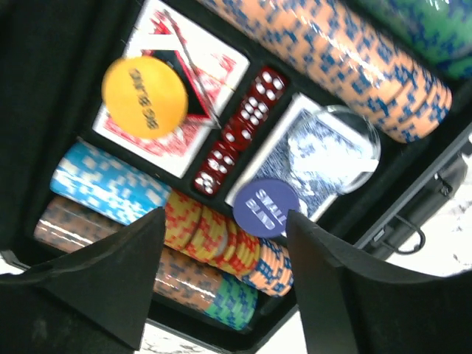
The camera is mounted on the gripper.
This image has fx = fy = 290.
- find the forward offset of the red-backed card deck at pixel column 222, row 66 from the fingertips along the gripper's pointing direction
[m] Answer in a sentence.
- In the gripper's forward direction, the gap from the tips to the red-backed card deck at pixel column 222, row 66 measures 0.082 m.
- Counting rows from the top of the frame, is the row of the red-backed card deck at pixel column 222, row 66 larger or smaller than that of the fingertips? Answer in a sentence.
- The row number is smaller for the red-backed card deck at pixel column 222, row 66.
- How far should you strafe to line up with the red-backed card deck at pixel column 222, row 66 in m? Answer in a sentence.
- Seen from the wrist camera, the red-backed card deck at pixel column 222, row 66 is offset from the fingertips by 0.003 m left.
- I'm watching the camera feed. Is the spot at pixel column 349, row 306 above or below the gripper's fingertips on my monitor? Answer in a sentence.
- The spot at pixel column 349, row 306 appears below the gripper's fingertips in the photo.
